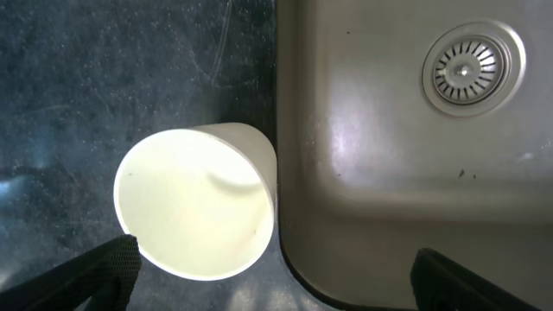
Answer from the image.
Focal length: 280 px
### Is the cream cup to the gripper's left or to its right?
left

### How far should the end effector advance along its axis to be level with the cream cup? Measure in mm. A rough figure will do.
about 71 mm

